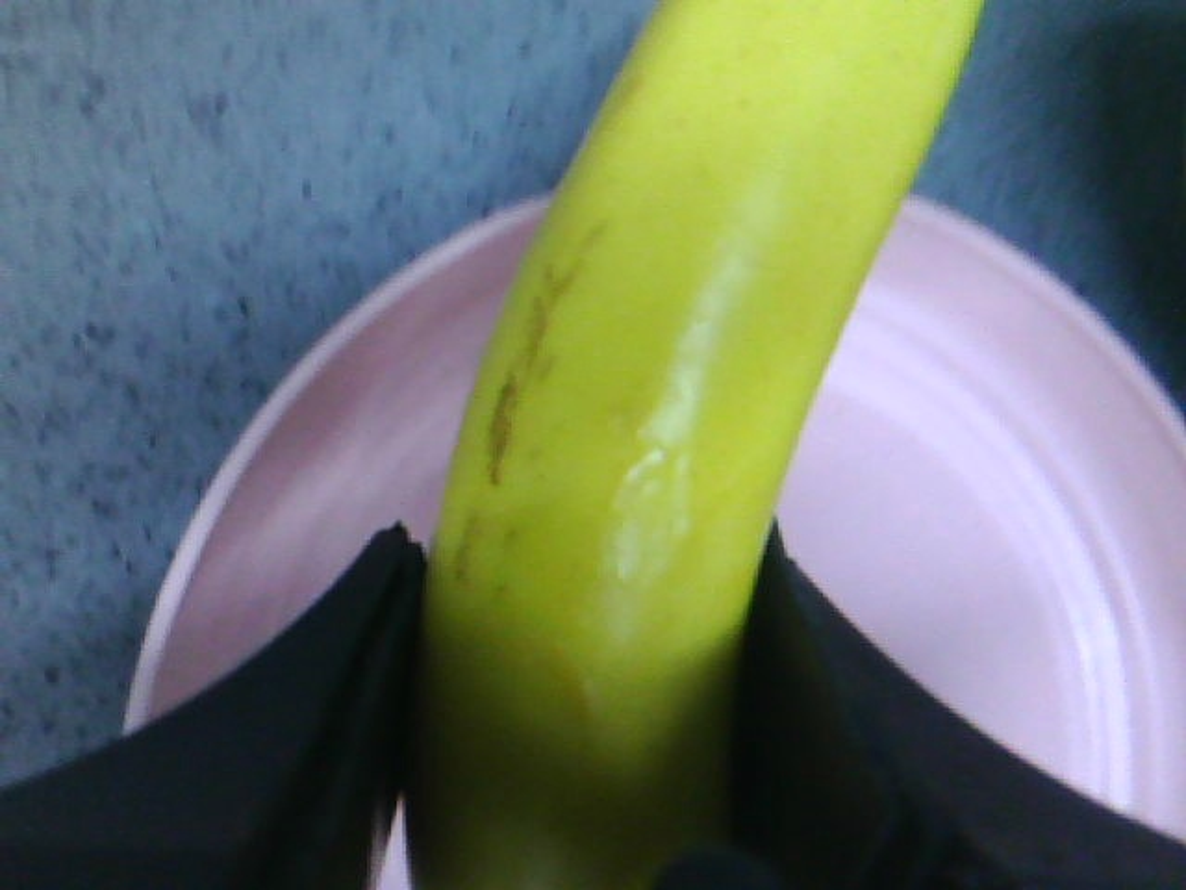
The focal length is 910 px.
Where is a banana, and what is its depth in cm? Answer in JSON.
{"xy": [693, 269], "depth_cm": 9.8}
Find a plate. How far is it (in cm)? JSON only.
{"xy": [983, 501], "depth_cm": 17.5}
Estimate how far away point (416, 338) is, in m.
0.149
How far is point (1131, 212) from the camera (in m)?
0.198
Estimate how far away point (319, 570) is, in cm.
14.9
